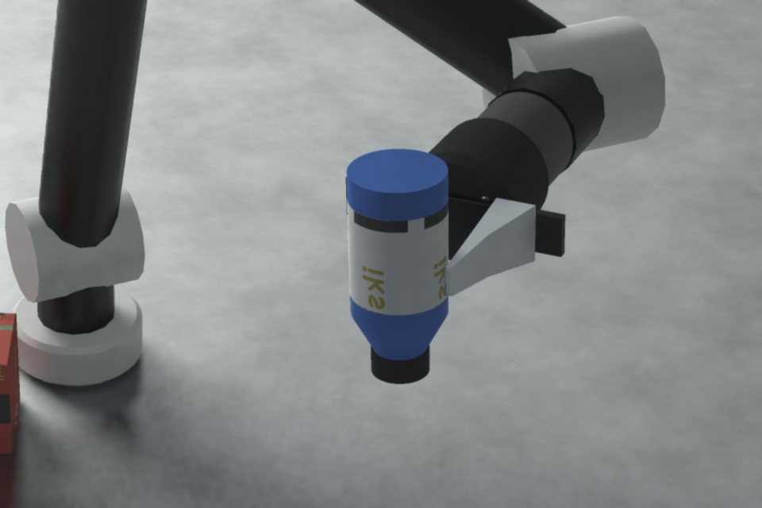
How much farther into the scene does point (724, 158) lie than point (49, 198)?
0.41 meters
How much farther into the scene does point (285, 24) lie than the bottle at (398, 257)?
1.06 meters
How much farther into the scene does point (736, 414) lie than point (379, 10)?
0.35 meters
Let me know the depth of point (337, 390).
1.60 meters
